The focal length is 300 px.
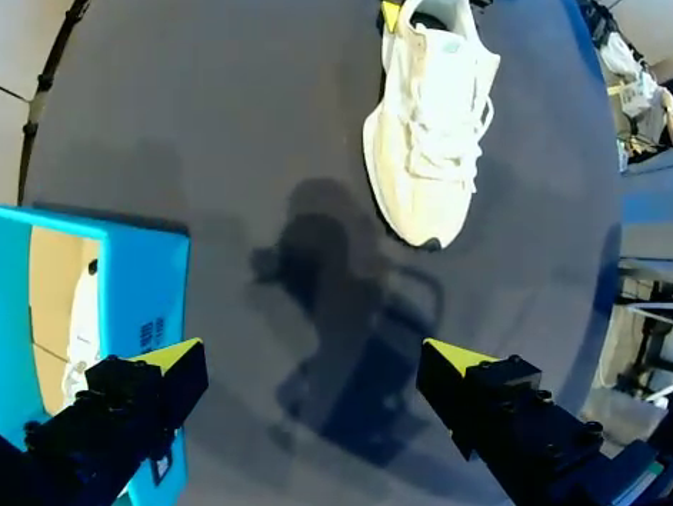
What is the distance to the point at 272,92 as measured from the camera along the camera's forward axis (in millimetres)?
298

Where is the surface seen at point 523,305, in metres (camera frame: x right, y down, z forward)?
(0.240, 0.070, 0.330)

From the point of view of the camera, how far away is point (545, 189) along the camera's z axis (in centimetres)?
32.6

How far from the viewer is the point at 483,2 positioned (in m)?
0.230

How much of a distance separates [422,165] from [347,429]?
0.304m

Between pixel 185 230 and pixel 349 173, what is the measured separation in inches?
7.41

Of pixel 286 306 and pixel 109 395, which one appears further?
pixel 286 306

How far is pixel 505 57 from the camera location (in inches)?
12.35

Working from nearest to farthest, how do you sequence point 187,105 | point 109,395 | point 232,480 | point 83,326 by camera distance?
point 109,395 → point 83,326 → point 187,105 → point 232,480

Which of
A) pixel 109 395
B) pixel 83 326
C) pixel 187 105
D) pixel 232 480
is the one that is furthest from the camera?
pixel 232 480

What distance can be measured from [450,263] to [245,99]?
295 mm

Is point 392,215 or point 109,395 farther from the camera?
point 392,215

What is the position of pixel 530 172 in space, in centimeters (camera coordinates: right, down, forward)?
(25.4, -9.8, 32.3)

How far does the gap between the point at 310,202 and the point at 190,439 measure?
13.52 inches

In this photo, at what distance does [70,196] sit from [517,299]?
60.0cm

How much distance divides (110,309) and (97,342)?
0.330ft

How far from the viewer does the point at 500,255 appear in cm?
32.4

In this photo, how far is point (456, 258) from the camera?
1.051 ft

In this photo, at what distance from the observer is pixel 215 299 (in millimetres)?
305

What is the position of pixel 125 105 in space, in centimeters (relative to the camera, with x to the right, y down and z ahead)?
(-27.1, -18.7, 28.4)

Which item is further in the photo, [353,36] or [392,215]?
[353,36]

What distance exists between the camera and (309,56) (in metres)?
0.298

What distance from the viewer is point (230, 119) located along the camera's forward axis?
0.973 ft
